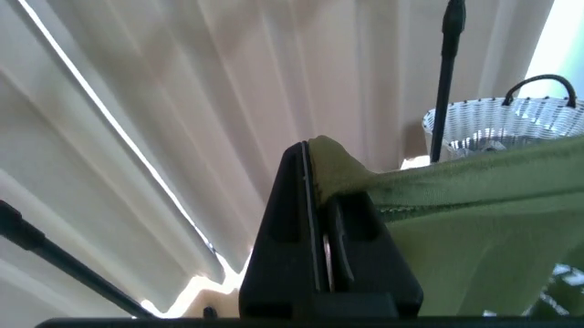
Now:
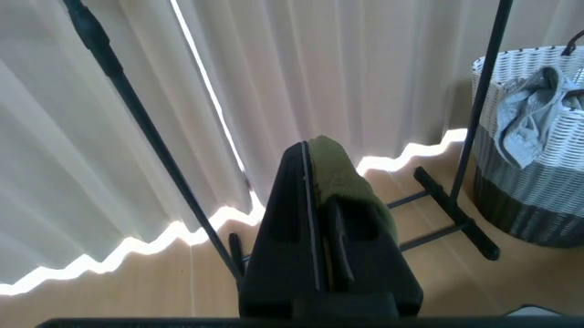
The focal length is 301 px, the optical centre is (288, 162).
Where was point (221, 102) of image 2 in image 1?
[173, 189]
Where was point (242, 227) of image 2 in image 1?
[217, 298]
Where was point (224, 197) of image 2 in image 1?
[193, 269]
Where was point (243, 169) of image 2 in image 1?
[207, 242]
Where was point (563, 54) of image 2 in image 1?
[503, 104]
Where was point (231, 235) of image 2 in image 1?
[205, 310]
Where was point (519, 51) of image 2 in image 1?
[464, 102]
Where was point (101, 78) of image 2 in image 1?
[33, 195]
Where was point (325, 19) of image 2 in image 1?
[271, 96]
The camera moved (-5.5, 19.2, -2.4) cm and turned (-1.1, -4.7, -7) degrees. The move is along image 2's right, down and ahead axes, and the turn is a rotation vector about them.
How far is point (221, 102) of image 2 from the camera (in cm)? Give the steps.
In image 1: (173, 189)
Lens distortion: small
Without the rotation = (173, 189) rotated by (1.1, 4.7, 7) degrees = (199, 170)
Disparity in y = 170 − 102 = 68 px
Pixels from centre = 170 − 162 = 8 px
Depth = (focal length × move down − pixels from centre × move ahead) ÷ disparity = (301 × 19.2 − 8 × (-2.4)) ÷ 68 = (5779.2 − (-19.2)) ÷ 68 = 5798.4 ÷ 68 = 85.3 cm
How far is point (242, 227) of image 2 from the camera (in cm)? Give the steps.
In image 1: (217, 298)
Lens distortion: small
Without the rotation = (217, 298) rotated by (1.1, 4.7, 7) degrees = (228, 281)
Disparity in y = 281 − 227 = 54 px
Pixels from centre = 281 − 162 = 119 px
Depth = (focal length × move down − pixels from centre × move ahead) ÷ disparity = (301 × 19.2 − 119 × (-2.4)) ÷ 54 = (5779.2 − (-285.6)) ÷ 54 = 6064.8 ÷ 54 = 112.3 cm
